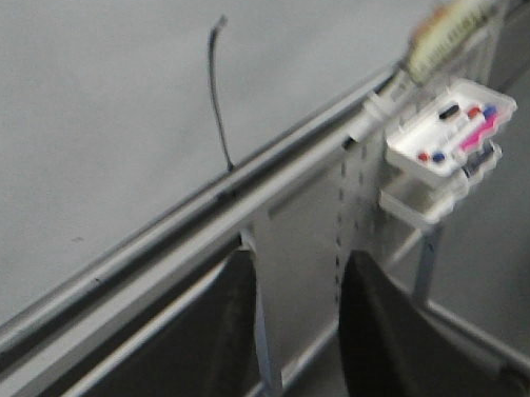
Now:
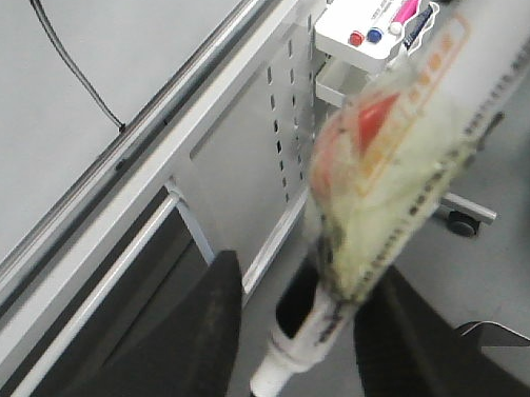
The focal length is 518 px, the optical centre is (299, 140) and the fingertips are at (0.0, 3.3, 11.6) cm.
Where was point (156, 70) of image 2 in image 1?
[265, 130]
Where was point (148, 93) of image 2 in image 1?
[254, 145]
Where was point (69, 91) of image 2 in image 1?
[208, 124]
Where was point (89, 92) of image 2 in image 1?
[219, 130]
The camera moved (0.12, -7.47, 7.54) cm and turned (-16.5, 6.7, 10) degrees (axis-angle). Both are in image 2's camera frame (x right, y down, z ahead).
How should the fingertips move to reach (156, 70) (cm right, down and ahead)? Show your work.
In image 1: (265, 130)
Lens distortion: small
Corrected for the turn = (265, 130) rotated by (16.5, -6.7, -10) degrees = (185, -13)
Shift in y = -13 - 70 = -83 px
Pixels from centre = -13 - 140 = -153 px
Depth = (focal length × move down - pixels from centre × move ahead) / shift = (518 × (-7.47) - (-153) × 7.54) / (-83) = (-3869.46 - (-1153.62)) / (-83) = -2715.84 / (-83) = 32.7 cm
Right of the camera = (x - centre x) × depth / focal length = (156 - 299) × 32.7 / 518 = -9.0 cm
Down from the camera = (y - centre y) × depth / focal length = (70 - 140) × 32.7 / 518 = -4.4 cm
Offset = (right, down, depth) - fingertips = (-9.0, -4.4, 32.7) - (0.0, 3.3, 11.6) = (-9.0, -7.7, 21.1) cm
Would closing now pinch that exact spot? no
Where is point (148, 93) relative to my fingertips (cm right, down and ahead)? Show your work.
In image 1: (254, 145)
Lens distortion: small
Corrected for the turn = (254, 145) rotated by (16.5, -6.7, -10) degrees = (177, 5)
Shift in y = 5 - 93 = -88 px
Pixels from centre = 5 - 140 = -135 px
Depth = (focal length × move down - pixels from centre × move ahead) / shift = (518 × (-7.47) - (-135) × 7.54) / (-88) = (-3869.46 - (-1017.9)) / (-88) = -2851.56 / (-88) = 32.4 cm
Right of the camera = (x - centre x) × depth / focal length = (148 - 299) × 32.4 / 518 = -9.4 cm
Down from the camera = (y - centre y) × depth / focal length = (93 - 140) × 32.4 / 518 = -2.9 cm
Offset = (right, down, depth) - fingertips = (-9.4, -2.9, 32.4) - (0.0, 3.3, 11.6) = (-9.4, -6.2, 20.8) cm
Would closing now pinch that exact spot? no
